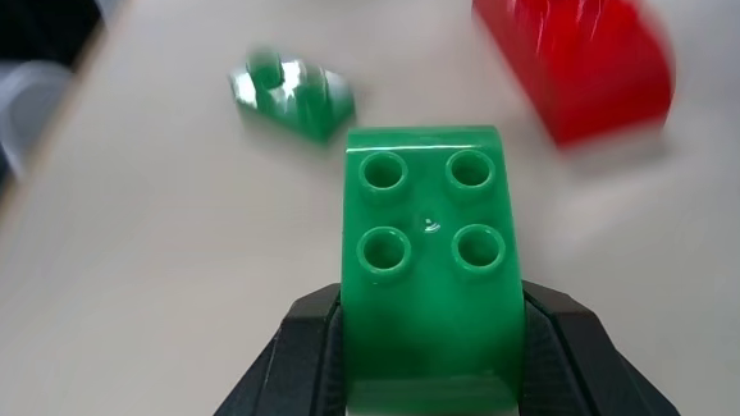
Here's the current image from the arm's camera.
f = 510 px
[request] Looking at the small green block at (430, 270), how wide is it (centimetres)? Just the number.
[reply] 3.0
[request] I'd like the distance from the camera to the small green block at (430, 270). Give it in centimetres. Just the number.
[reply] 8.6
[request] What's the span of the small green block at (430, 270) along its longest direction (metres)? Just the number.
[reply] 0.054
